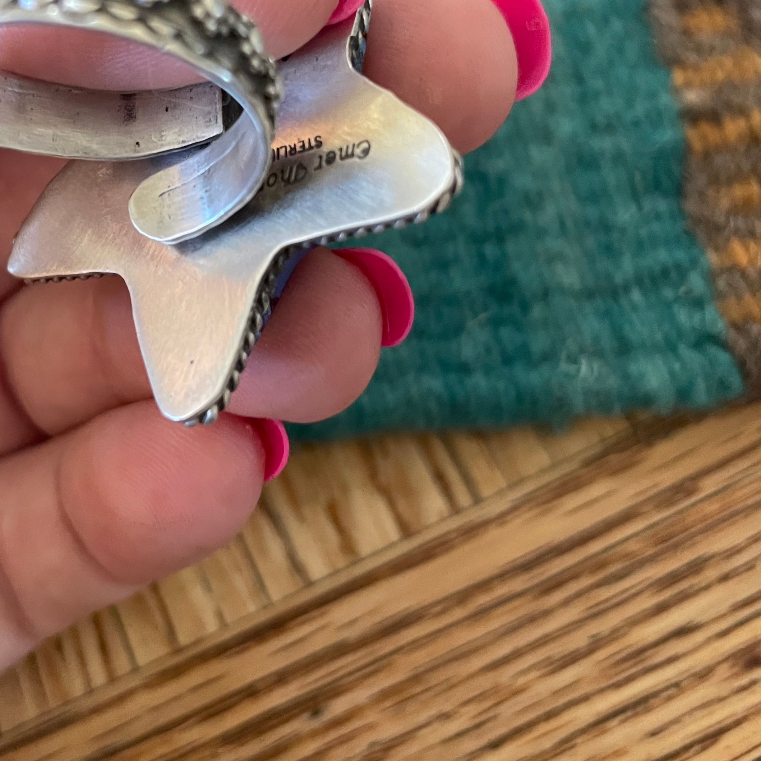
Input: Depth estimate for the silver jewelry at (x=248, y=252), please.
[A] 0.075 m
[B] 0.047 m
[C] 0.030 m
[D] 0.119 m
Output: D
